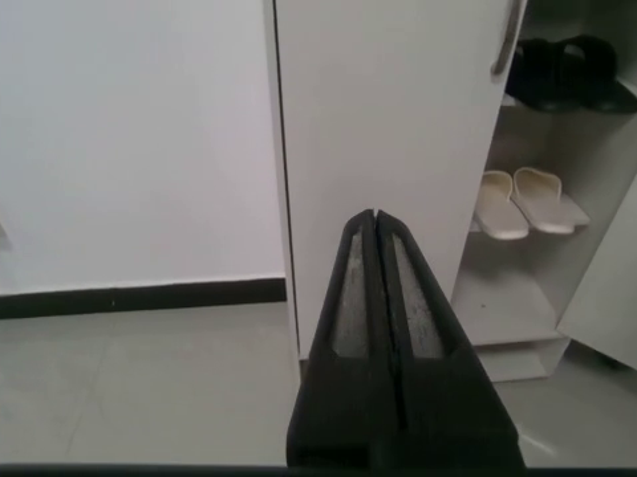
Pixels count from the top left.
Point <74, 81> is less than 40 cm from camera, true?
No.
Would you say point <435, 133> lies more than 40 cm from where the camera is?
Yes.
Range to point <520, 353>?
100.6 cm or so.
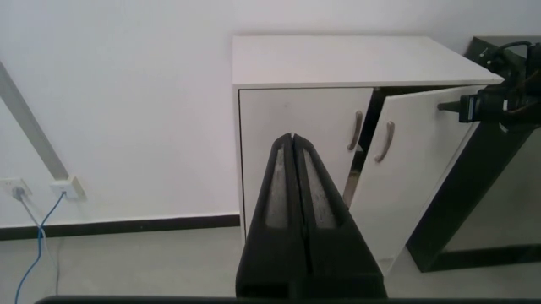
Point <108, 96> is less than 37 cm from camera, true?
No.
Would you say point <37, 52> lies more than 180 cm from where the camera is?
No.
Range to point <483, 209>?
88.9 cm or so.
